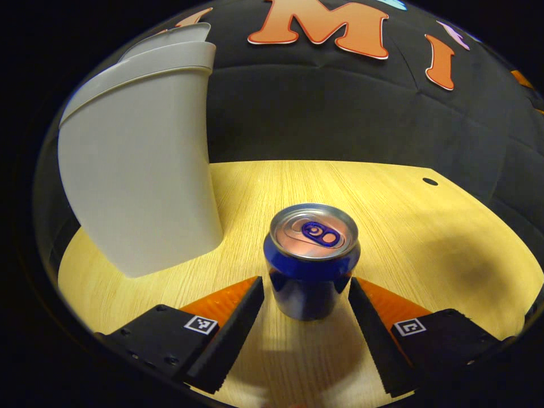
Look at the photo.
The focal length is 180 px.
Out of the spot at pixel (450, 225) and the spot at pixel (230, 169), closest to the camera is the spot at pixel (450, 225).
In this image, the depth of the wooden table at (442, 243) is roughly 20.3 cm.
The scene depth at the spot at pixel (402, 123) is 38.6 cm.
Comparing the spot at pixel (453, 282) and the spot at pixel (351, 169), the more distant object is the spot at pixel (351, 169).
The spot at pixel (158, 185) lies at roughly 17.3 cm from the camera.
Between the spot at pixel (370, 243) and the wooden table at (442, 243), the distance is 15.0 cm.
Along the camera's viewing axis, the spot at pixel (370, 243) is 23.8 cm out.
